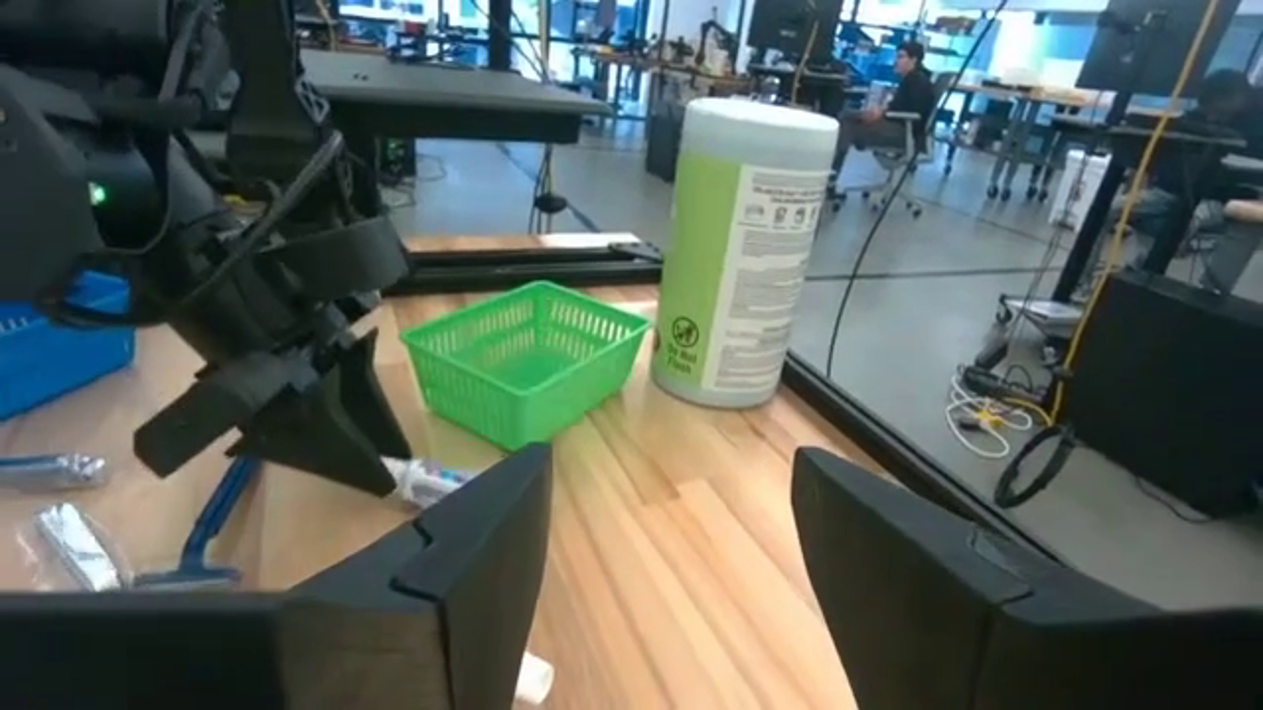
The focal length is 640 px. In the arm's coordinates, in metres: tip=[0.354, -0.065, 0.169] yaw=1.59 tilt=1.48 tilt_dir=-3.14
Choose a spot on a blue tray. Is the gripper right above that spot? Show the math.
Blue tray: at (54, 355)
Going straight down, the gripper lands: below the image
Gap right in the image ≈ -0.343 m
Gap up in the image ≈ 0.257 m
Image right, in the arm's axes = (cos(yaw), sin(yaw)) = (cos(1.59), sin(1.59)) = (-0.019, 1.000)
Image up, in the arm's axes = (-sin(yaw), cos(yaw)) = (-1.000, -0.019)
Move = gap right * image right + gap up * image up = -0.343 * (-0.019, 1.000) + 0.257 * (-1.000, -0.019) = (-0.250, -0.348) m
New position = tip + move = (0.354, -0.065) + (-0.250, -0.348) = (0.104, -0.413) m
Distance to move = sqrt((-0.250)^2 + (-0.348)^2) = 0.428 m
Lined up (within 0.02 m)? 0.428 >= 0.02, so no
